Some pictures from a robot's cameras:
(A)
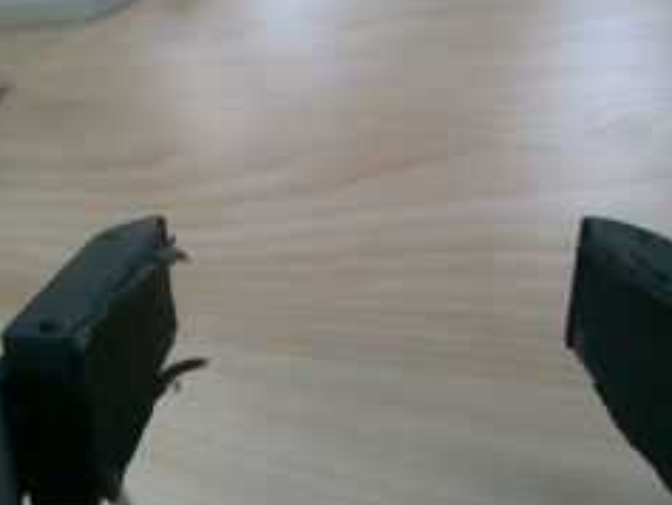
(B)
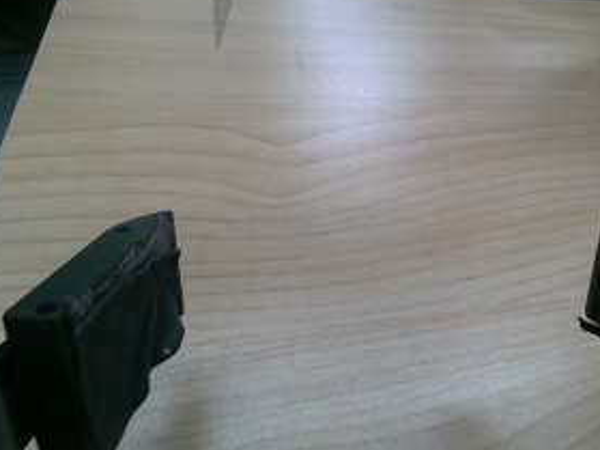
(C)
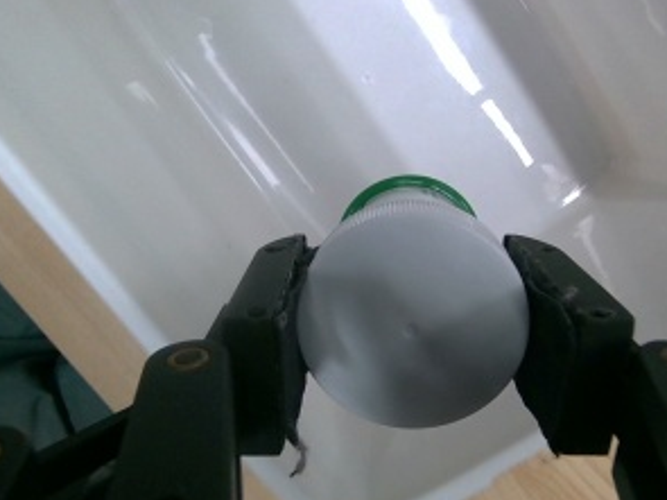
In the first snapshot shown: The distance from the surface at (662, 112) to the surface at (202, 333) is one hundred fifty-five millimetres.
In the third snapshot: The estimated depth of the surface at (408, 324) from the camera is eighty-one millimetres.
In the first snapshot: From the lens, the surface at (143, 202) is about two hundred fourteen millimetres away.
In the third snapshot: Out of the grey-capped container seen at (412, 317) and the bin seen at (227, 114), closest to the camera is the grey-capped container.
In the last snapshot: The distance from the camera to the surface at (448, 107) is two hundred twenty-six millimetres.
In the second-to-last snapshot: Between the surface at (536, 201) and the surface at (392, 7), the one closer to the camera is the surface at (536, 201).
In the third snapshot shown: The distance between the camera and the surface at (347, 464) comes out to one hundred sixty millimetres.
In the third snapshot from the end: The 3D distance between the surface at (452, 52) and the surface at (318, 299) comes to one hundred thirty-three millimetres.
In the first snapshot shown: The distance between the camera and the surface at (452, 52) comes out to two hundred forty-six millimetres.
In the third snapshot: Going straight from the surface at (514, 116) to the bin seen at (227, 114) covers one hundred thirty-six millimetres.
